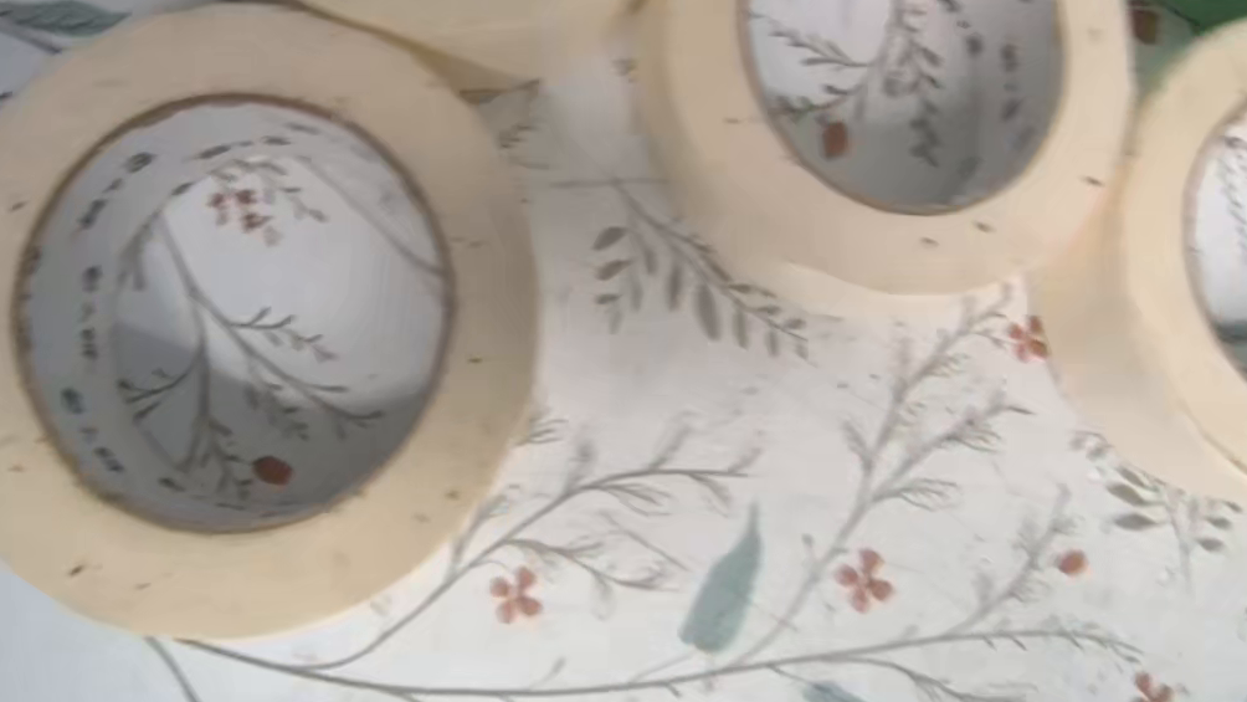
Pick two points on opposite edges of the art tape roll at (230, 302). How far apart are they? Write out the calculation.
Real size ~ 11.5 cm
Edge pixels: (163, 17), (285, 628)
Apparent size = sqrt((285 - 163)**2 + (628 - 17)**2) = 623 px
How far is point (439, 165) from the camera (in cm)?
17.2
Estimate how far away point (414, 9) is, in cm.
17.8
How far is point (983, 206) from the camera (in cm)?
18.9
